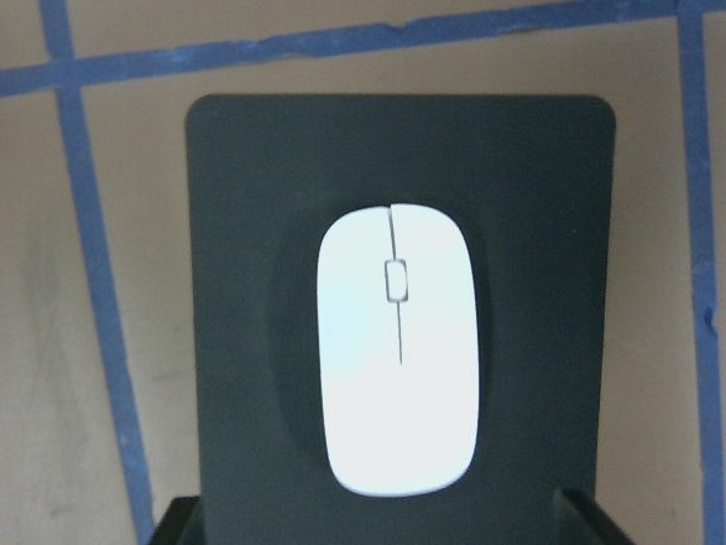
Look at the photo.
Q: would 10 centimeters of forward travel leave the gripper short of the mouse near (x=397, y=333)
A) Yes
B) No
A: B
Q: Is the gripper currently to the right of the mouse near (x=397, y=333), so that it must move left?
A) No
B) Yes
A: A
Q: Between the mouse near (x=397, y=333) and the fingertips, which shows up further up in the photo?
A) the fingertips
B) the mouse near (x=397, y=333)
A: B
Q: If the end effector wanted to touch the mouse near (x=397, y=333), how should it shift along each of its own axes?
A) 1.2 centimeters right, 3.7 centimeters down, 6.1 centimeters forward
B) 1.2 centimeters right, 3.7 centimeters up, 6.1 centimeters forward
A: B
